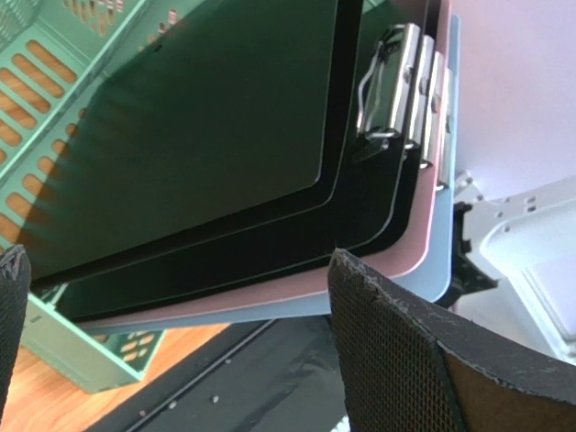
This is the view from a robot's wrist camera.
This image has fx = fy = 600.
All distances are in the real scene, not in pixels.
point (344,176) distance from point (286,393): 34.1 cm.
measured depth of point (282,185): 26.1 cm.
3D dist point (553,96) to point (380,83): 58.9 cm.
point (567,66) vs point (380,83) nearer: Point (380,83).
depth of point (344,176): 31.6 cm.
